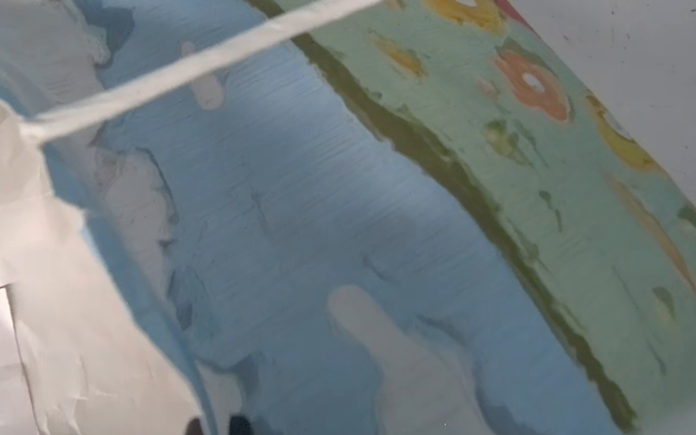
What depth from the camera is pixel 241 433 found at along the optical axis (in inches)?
3.63

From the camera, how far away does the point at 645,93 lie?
1.160 ft

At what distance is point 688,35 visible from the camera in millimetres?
363

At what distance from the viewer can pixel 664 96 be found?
0.353 m

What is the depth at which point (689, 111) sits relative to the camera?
1.150 ft
